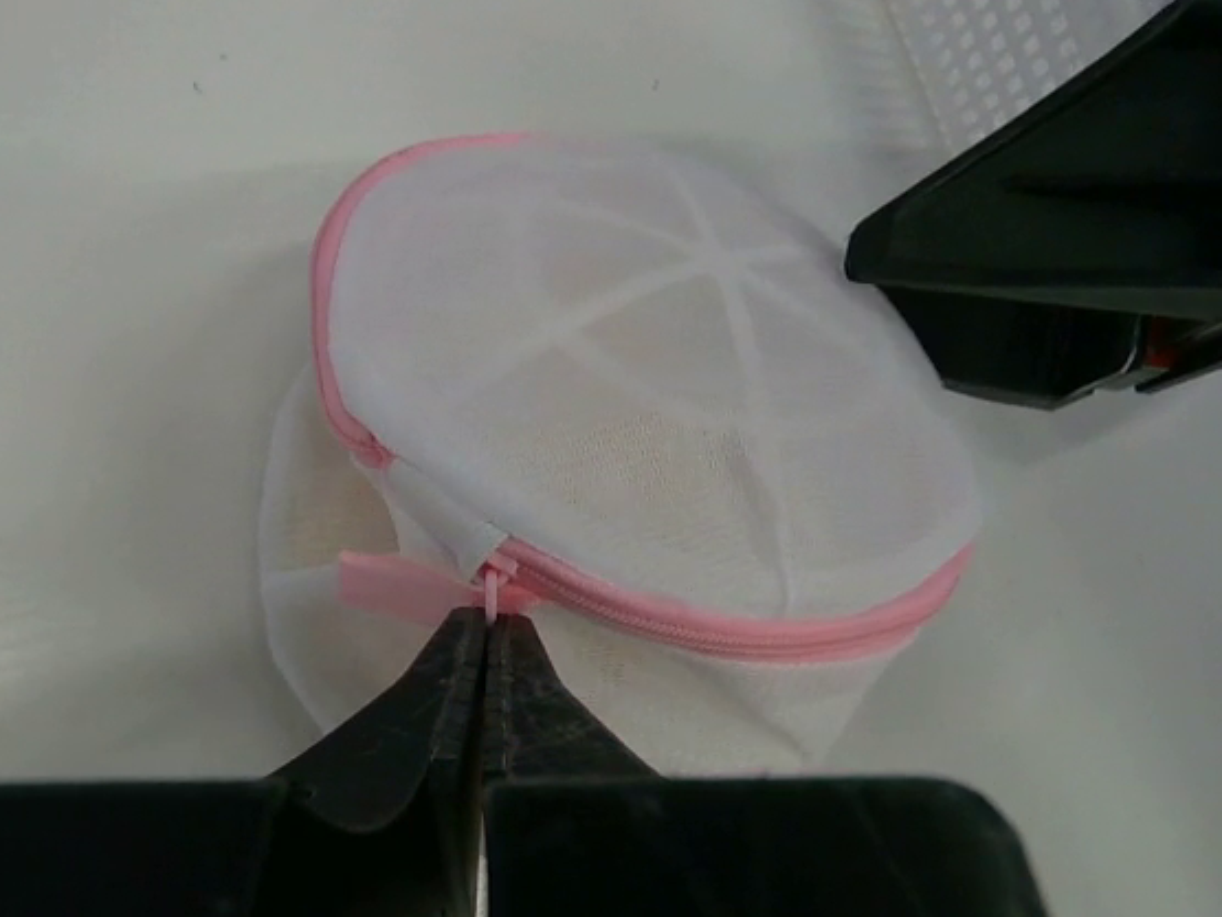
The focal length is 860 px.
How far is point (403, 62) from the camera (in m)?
0.283
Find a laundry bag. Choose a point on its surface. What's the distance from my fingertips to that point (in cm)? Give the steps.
Where the fingertips would meet: pixel (491, 627), depth ~ 14.9 cm
Laundry bag: pixel (603, 405), depth ~ 17.1 cm
Forward = object depth - fingertip depth = 17.1 - 14.9 = 2.2 cm
Right of the fingertips ~ 2.1 cm
Down from the fingertips ~ -4.2 cm
Distance = sqrt(forward**2 + right**2 + down**2) = sqrt(2.2**2 + 2.1**2 + (-4.2)**2) = 5.2 cm
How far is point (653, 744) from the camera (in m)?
0.166
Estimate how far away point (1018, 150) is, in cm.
18.5
